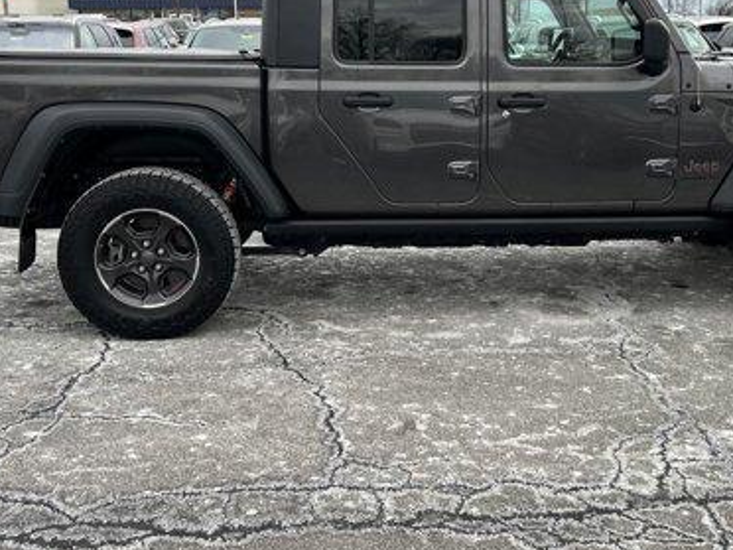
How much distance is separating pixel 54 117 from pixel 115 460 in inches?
74.1

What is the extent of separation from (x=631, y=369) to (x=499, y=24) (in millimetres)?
1846

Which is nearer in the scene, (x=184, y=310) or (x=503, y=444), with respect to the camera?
(x=503, y=444)

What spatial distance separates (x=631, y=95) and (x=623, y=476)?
2.24 m

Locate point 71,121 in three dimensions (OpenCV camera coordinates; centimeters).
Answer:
(-140, -73, 461)

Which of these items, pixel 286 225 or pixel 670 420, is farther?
pixel 286 225

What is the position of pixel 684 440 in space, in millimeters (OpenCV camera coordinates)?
(1205, 627, 3580)

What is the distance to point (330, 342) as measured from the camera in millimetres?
4819

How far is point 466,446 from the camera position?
356 cm

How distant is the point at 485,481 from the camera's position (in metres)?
3.29

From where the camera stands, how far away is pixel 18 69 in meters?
4.64

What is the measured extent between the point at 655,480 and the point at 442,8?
2.62m

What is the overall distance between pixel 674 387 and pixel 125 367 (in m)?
2.48

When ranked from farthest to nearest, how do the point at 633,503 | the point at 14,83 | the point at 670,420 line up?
the point at 14,83
the point at 670,420
the point at 633,503

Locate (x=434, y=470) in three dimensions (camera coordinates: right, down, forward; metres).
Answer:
(0.24, 0.69, 3.39)

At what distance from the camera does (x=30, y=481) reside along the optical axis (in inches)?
133

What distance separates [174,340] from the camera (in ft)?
16.0

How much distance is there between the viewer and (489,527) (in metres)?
2.99

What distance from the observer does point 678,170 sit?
16.1ft

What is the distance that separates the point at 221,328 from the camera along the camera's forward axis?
5.09 meters

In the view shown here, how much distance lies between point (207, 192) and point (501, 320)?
5.52 feet

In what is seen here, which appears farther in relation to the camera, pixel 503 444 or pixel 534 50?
pixel 534 50

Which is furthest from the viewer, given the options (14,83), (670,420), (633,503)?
(14,83)
